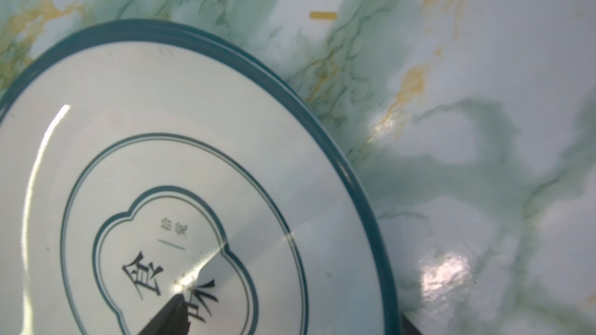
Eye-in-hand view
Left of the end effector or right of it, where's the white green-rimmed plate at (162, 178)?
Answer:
Left for the white green-rimmed plate at (162, 178).
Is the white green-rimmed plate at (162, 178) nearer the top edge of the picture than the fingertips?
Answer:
Yes.
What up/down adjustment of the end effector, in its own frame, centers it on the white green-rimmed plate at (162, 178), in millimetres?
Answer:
Move the gripper 39 mm up.
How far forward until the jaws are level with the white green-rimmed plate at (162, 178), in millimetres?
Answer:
Around 24 mm forward.
